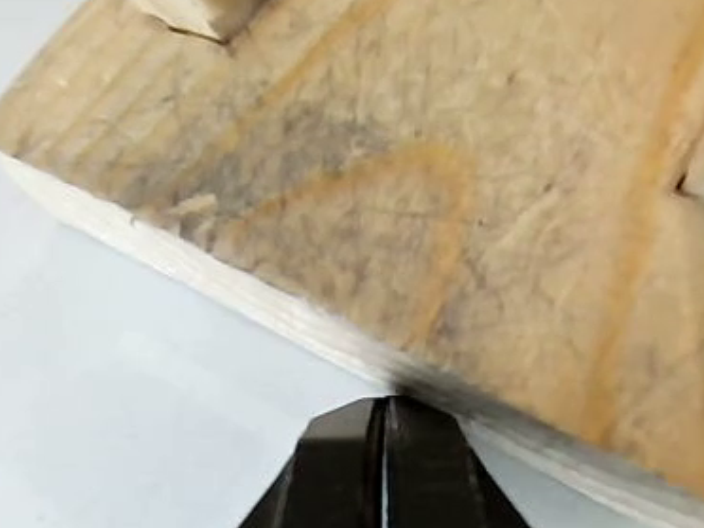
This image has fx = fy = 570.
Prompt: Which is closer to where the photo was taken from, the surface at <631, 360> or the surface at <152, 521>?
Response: The surface at <631, 360>.

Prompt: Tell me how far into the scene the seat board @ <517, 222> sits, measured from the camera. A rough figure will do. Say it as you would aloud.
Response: Three inches.

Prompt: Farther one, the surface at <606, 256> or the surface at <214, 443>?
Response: The surface at <214, 443>.

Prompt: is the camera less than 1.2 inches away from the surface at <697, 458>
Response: No.

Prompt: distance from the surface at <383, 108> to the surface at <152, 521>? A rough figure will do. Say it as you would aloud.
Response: Three inches.

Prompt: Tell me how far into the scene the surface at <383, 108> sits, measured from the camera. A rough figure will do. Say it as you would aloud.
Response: Four inches.

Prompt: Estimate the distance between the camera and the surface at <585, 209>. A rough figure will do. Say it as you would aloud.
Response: Three inches.

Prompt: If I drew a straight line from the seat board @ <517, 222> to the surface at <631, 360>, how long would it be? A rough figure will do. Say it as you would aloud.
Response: One inch.

